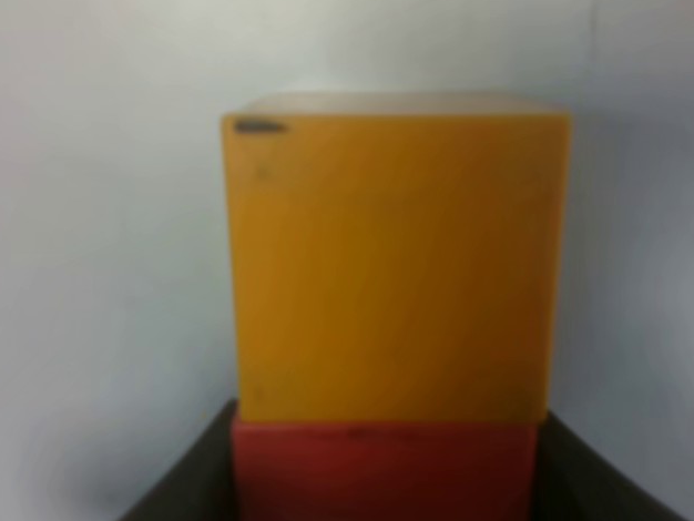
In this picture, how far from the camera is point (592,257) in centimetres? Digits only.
13.4
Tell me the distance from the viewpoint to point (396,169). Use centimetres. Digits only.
9.3
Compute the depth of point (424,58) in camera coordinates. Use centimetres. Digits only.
12.3
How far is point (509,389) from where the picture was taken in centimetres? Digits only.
10.4
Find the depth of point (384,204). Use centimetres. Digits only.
9.5
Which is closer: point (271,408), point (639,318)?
point (271,408)
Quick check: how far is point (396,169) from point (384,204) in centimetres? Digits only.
0.5
